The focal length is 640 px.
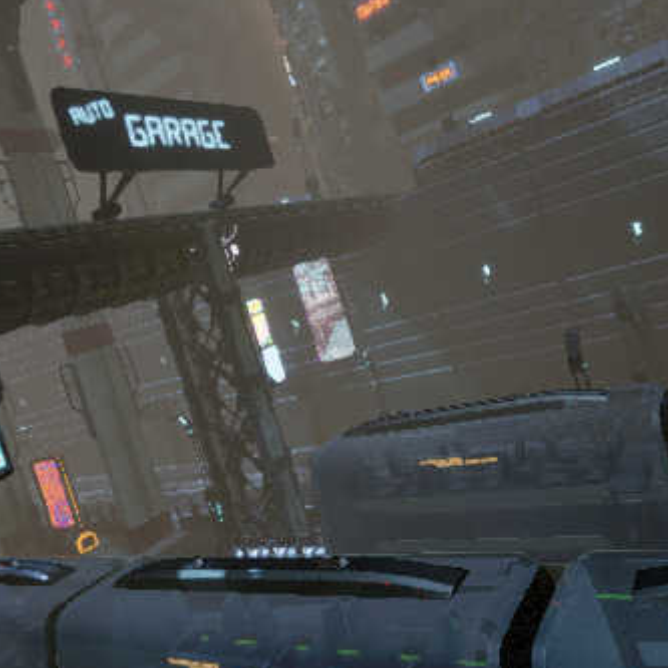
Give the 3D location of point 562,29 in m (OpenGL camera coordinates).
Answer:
(12.79, 17.16, -35.75)

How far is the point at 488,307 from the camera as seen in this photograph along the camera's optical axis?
3056 centimetres

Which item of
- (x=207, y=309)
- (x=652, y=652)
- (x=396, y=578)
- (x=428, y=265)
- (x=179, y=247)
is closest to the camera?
(x=396, y=578)

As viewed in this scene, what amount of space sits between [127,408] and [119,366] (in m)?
1.94

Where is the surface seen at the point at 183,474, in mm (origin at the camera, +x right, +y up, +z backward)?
(-9707, -8948, -41318)

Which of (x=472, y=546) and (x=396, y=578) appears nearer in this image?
(x=396, y=578)

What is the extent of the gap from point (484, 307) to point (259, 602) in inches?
884

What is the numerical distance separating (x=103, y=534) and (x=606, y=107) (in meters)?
30.9

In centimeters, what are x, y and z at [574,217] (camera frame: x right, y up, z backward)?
(1030, 504, -2763)

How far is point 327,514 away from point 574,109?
20829 millimetres

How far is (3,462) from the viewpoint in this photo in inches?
248

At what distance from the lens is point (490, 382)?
31.6 m

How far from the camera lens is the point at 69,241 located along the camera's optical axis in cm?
1806

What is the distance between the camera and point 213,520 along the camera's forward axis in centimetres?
2551

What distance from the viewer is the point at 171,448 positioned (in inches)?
1775

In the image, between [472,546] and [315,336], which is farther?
[315,336]

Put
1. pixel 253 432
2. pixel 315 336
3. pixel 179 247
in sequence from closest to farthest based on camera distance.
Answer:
pixel 179 247 < pixel 253 432 < pixel 315 336

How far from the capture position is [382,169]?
149 ft

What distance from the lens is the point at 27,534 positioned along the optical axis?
3473cm

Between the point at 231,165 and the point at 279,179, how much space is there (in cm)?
4147

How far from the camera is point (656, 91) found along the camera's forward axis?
83.5ft

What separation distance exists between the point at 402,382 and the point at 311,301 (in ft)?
22.4
